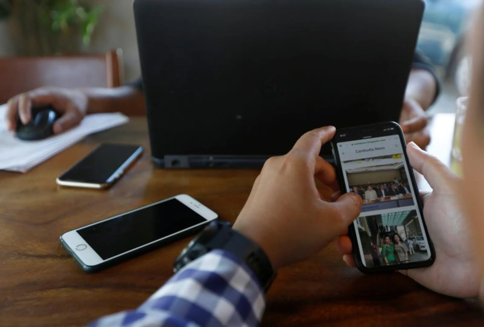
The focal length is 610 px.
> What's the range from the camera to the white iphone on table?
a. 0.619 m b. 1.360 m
a
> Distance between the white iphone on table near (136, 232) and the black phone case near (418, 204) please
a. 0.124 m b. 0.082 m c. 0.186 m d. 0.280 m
d
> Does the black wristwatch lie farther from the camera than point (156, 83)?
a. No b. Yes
a
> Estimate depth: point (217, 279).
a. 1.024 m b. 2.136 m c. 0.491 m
c
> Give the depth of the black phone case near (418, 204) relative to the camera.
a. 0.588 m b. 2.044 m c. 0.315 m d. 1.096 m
a
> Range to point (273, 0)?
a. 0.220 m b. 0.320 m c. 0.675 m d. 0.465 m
c
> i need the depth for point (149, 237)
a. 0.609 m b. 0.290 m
a
